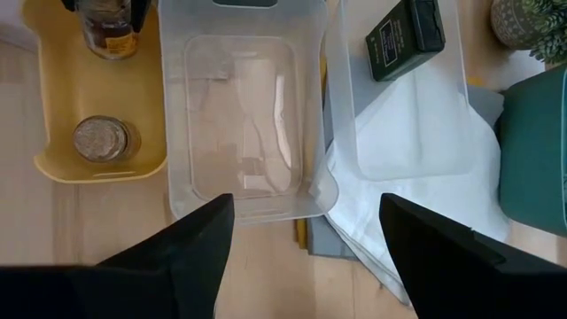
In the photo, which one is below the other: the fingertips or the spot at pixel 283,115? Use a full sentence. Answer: In the photo, the fingertips are below the spot at pixel 283,115.
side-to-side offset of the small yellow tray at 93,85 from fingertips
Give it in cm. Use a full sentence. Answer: The horizontal offset in the image from the tool tip to the small yellow tray at 93,85 is 20 cm left.
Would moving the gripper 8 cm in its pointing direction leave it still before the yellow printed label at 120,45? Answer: yes
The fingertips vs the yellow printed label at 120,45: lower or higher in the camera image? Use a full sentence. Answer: In the camera image, the fingertips appear lower than the yellow printed label at 120,45.
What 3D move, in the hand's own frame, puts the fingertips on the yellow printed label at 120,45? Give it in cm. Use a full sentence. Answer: The fingertips will meet the yellow printed label at 120,45 after a gripper-frame move of 15 cm left, 6 cm up and 16 cm forward.
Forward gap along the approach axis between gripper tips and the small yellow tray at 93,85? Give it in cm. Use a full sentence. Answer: In the pointing direction, the distance still to close between the jaws and the small yellow tray at 93,85 is 19 cm.
